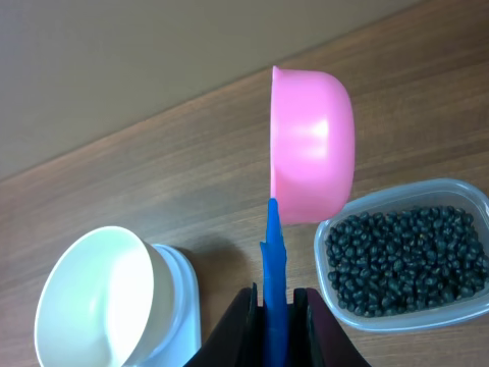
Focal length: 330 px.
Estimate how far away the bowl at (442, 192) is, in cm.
28.0
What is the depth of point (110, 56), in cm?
48.0
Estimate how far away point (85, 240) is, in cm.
39.7
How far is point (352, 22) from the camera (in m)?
0.49
